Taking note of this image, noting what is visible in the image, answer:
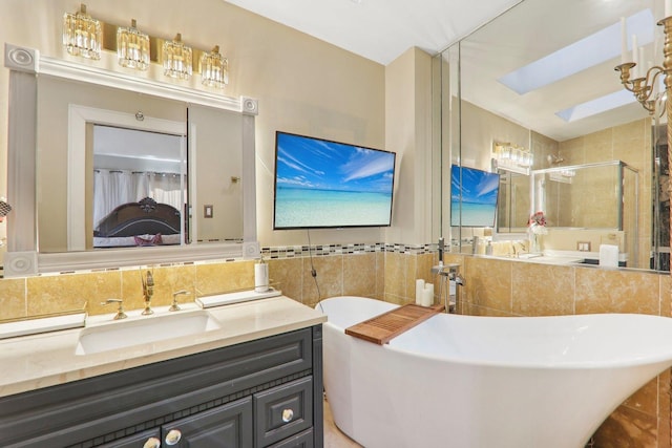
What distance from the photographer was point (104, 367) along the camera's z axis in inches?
38.2

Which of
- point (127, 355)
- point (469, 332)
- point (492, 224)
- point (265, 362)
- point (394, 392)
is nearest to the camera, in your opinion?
point (127, 355)

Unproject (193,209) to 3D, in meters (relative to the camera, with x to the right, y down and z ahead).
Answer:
(-0.81, -0.08, 1.72)

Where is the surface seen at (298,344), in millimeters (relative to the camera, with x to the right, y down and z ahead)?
(-171, 555, 1395)

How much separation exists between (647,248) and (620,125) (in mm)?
692

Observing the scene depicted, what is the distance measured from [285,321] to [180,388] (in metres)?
0.46

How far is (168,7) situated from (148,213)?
1169 mm

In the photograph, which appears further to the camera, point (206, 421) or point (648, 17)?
point (648, 17)

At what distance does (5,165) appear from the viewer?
4.39 ft

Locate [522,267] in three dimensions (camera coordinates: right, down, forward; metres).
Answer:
(1.27, 0.29, 2.07)

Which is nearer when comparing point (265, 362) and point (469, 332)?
point (265, 362)

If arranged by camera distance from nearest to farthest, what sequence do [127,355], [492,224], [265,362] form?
[127,355]
[265,362]
[492,224]

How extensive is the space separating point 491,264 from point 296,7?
224 centimetres

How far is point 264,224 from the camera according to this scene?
6.68ft

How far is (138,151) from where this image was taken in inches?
61.1

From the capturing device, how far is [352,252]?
2.48 meters

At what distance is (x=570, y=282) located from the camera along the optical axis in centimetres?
183

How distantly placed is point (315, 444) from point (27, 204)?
65.8 inches

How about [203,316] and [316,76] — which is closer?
[203,316]

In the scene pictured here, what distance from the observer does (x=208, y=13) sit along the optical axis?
72.2 inches

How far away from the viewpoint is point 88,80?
1.45 m

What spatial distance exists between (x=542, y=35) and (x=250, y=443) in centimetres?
287

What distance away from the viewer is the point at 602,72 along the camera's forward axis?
1789 millimetres
